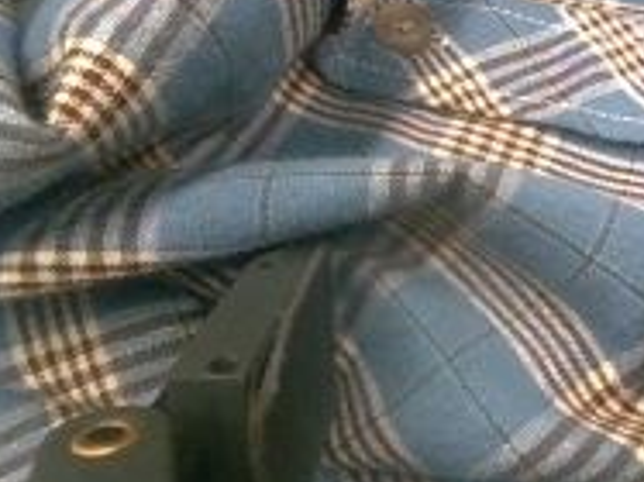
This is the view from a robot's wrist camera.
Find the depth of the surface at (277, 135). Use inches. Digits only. 4.5
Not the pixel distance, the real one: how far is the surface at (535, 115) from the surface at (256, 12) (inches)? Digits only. 1.9
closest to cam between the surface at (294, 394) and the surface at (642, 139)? surface at (294, 394)
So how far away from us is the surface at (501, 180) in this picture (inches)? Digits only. 4.0
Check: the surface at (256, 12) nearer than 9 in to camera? Yes
